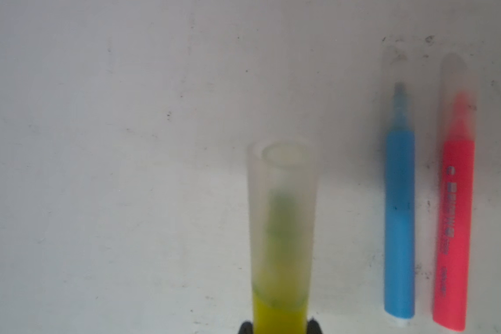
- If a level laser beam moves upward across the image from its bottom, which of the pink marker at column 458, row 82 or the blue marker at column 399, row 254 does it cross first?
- The blue marker.
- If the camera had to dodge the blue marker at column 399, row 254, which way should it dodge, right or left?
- Left.
